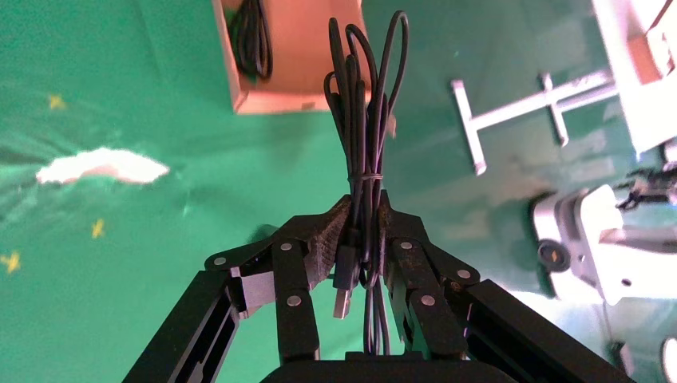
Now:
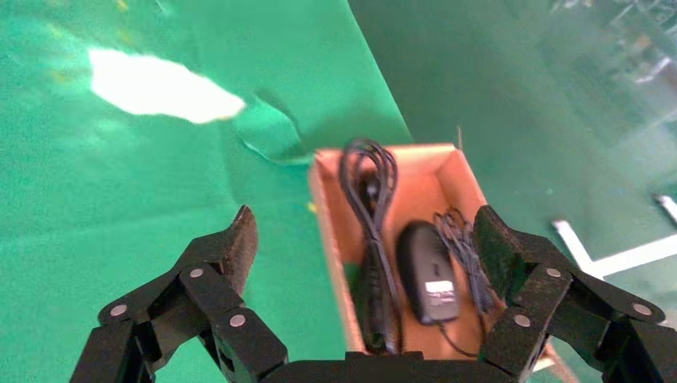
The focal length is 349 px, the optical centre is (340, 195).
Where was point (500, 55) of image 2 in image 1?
out of view
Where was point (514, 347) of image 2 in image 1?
on the gripper
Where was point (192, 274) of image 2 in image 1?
on the gripper
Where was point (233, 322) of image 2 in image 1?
on the gripper
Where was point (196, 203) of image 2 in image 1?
out of view
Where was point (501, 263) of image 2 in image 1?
on the gripper
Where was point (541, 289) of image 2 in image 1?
on the gripper
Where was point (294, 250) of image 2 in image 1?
out of view
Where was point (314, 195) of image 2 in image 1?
out of view
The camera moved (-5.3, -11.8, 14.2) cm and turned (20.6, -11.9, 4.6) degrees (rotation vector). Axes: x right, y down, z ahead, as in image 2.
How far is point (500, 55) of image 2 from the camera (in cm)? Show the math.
Same point in image 1: out of view, so can't triangulate
Depth ≈ 201.9 cm
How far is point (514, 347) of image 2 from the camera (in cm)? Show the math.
Same point in image 1: it moves with the camera, so can't triangulate
Depth ≈ 7.4 cm
